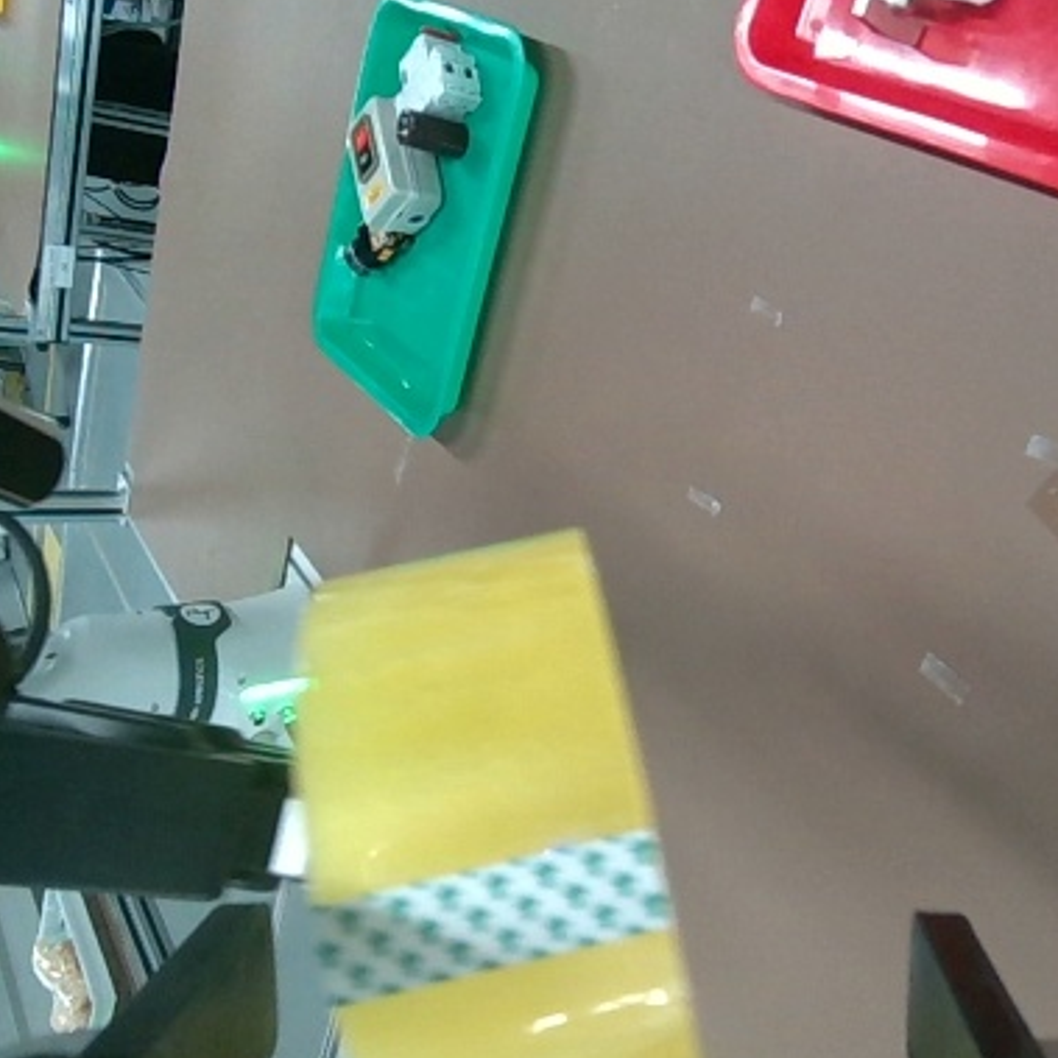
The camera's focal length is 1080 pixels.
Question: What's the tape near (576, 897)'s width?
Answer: about 2.0 cm

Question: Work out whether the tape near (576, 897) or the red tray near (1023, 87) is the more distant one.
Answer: the red tray

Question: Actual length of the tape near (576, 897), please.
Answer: about 7.1 cm

